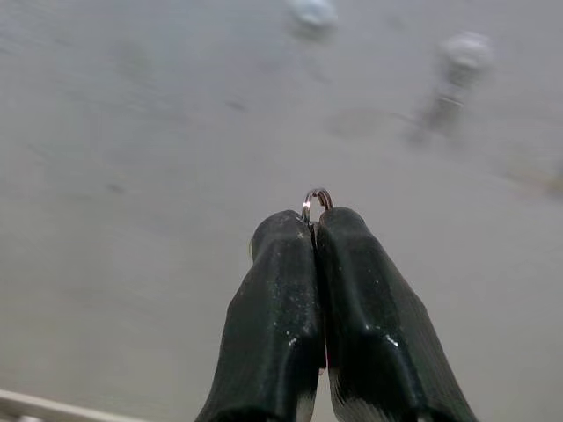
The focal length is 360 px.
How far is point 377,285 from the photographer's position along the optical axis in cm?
6.2

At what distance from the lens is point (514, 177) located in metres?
0.54

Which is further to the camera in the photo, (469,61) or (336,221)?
(469,61)

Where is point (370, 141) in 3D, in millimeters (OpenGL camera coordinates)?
(137, 99, -541)

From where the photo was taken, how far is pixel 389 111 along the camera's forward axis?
0.52 meters

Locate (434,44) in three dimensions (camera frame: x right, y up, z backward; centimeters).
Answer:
(20.9, 22.0, -48.3)

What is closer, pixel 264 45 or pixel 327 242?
pixel 327 242

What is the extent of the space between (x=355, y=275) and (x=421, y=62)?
51.2 centimetres

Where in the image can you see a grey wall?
(133,176)

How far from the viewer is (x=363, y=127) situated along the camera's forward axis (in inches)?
21.08

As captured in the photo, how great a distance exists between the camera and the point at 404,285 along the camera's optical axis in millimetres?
65

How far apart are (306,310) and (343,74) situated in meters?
0.51

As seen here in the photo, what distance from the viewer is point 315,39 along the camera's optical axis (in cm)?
50.3

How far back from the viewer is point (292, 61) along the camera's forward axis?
20.36 inches

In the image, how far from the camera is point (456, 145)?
0.53 m

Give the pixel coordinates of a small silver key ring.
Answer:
(317, 199)

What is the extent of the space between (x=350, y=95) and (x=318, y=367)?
0.51 meters
